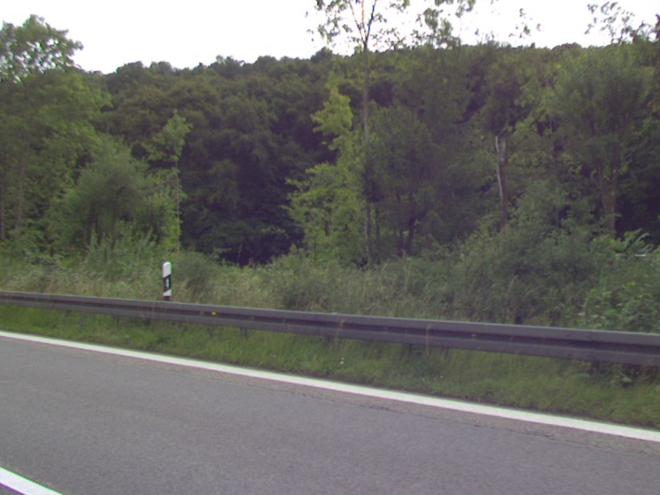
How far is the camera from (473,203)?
26.0 m

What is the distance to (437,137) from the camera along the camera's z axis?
28.3 metres

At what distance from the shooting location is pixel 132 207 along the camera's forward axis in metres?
45.0

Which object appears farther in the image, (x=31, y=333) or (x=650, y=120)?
(x=650, y=120)

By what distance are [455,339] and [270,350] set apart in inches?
114

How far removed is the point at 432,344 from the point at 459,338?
13.7 inches

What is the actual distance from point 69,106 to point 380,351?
170ft

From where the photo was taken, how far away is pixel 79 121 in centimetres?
5661

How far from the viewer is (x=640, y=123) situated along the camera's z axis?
83.4ft

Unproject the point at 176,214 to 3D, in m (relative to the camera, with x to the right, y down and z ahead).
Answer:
(-8.92, -1.89, 44.99)

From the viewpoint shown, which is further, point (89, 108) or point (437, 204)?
point (89, 108)

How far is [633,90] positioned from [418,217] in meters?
8.70

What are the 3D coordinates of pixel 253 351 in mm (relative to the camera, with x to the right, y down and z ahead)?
(-1050, 1420, 10631)

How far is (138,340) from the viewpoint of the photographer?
13005 mm

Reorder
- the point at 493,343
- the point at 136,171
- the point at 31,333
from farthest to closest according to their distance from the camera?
the point at 136,171 → the point at 31,333 → the point at 493,343

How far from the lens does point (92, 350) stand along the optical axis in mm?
12535

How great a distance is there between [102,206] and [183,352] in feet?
112

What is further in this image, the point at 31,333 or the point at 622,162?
the point at 622,162

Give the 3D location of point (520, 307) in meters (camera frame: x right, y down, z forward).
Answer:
(2.67, 0.81, 10.25)

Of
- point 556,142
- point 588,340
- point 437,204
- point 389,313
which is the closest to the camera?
point 588,340

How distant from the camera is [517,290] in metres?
10.4

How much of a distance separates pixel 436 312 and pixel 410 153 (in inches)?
740

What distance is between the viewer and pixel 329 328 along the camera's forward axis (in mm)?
9924
